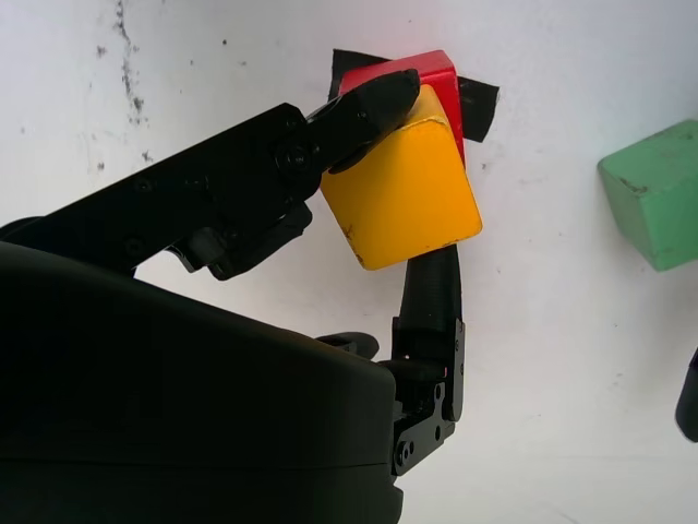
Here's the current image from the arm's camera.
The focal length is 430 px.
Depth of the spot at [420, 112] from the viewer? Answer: Approximately 12 centimetres
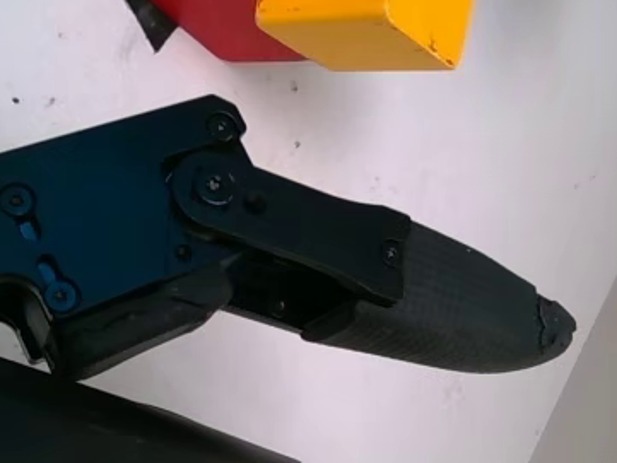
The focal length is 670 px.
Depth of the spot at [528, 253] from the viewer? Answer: Approximately 57 centimetres
